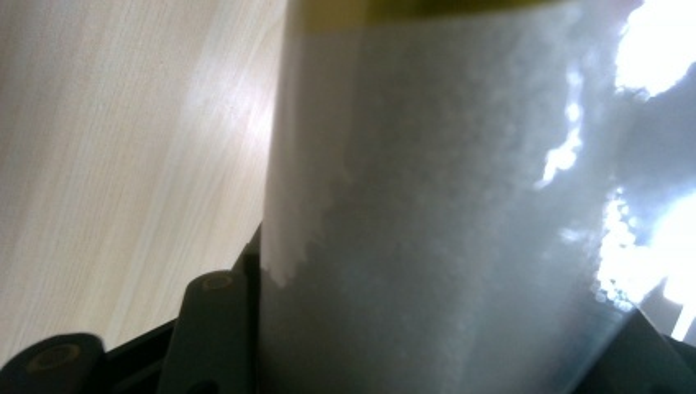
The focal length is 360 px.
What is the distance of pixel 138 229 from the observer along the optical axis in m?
0.215

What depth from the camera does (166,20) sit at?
0.181 metres

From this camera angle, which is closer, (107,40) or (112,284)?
(107,40)

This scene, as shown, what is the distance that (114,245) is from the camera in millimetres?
202

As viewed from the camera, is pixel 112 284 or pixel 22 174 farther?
pixel 112 284

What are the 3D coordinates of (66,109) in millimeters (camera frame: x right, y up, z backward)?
(-119, 37, -150)

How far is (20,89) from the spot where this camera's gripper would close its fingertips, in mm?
139

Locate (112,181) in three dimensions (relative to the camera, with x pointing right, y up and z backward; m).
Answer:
(-0.122, 0.008, -0.185)

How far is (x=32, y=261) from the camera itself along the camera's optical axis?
15.9 centimetres

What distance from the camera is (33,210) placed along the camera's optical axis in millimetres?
151

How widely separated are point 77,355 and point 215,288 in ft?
0.080

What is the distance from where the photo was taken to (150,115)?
0.634 ft

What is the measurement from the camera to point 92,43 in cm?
15.0

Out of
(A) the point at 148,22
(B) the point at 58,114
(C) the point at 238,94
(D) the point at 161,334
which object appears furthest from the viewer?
(C) the point at 238,94

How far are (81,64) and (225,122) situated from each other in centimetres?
11.4

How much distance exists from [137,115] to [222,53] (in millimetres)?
74

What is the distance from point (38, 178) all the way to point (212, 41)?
0.398 feet

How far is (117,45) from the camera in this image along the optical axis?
6.34 inches

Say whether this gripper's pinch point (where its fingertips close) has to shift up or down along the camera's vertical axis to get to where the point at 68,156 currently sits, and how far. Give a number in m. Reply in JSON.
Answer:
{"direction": "up", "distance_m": 0.024}

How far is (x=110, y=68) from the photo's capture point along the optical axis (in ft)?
0.532

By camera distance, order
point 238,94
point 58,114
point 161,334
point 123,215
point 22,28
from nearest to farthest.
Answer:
point 161,334, point 22,28, point 58,114, point 123,215, point 238,94

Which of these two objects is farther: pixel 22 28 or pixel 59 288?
pixel 59 288

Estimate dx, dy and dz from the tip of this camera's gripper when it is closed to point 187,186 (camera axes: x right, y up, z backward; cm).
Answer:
(-11.9, 1.4, -13.4)

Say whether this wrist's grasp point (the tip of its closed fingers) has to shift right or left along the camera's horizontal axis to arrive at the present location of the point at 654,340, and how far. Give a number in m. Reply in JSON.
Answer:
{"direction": "right", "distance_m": 0.045}

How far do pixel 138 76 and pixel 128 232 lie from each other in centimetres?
9.0

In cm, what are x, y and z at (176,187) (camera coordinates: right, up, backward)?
(-11.2, 0.6, -23.4)

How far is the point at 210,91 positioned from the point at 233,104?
30 millimetres
